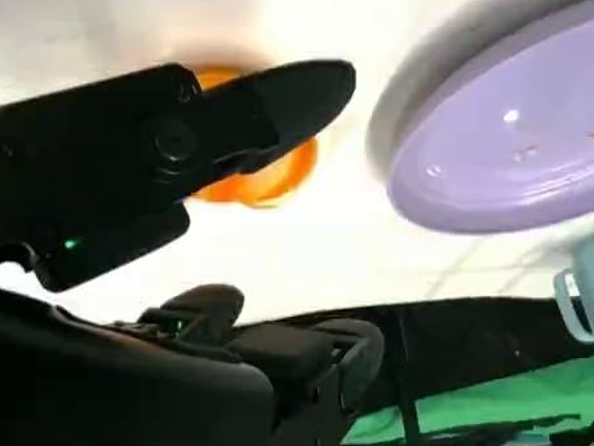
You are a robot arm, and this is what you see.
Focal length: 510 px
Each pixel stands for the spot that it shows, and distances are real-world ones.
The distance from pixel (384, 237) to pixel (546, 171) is 121 mm.
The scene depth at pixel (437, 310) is 863 mm.
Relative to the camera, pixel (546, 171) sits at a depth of 333 mm.
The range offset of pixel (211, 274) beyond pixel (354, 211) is 68 mm.
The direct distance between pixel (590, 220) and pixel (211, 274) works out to 322 mm.
